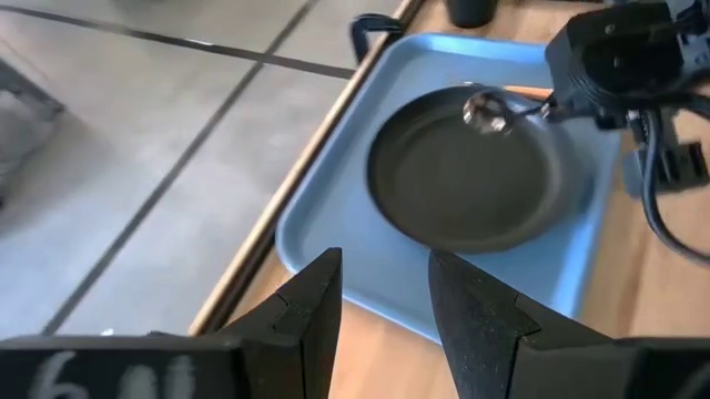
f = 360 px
Between point (636, 326) and the plate at (466, 171), the one closer to the camera is point (636, 326).
The nearer to the camera, of point (40, 19) and point (81, 224), is point (81, 224).
Between point (242, 154) and point (413, 306), the one closer to the camera is point (413, 306).
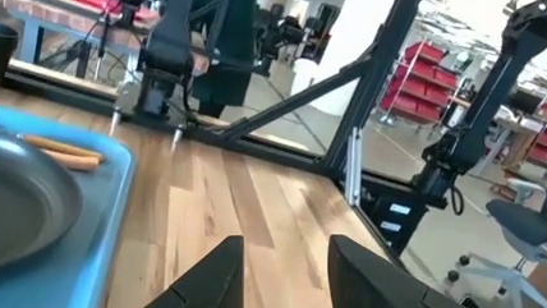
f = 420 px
Between point (157, 187) and point (428, 261), the one closer to the camera is point (157, 187).
The nearer to the camera, of point (105, 162) and point (67, 242), is point (67, 242).
Between point (377, 134) and point (219, 31), the one closer to the camera is point (219, 31).
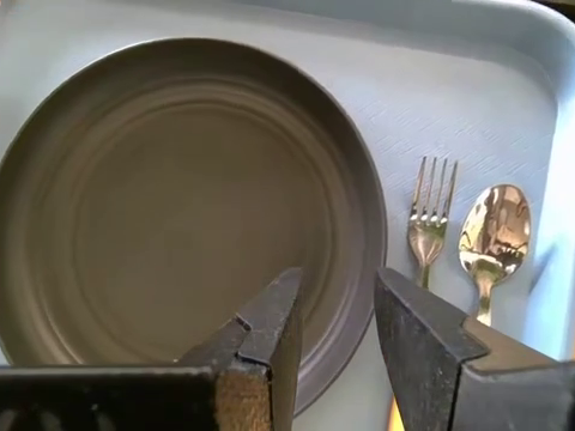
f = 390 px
Between point (385, 26) and the silver spoon at (494, 240), the one closer to the camera is the silver spoon at (494, 240).
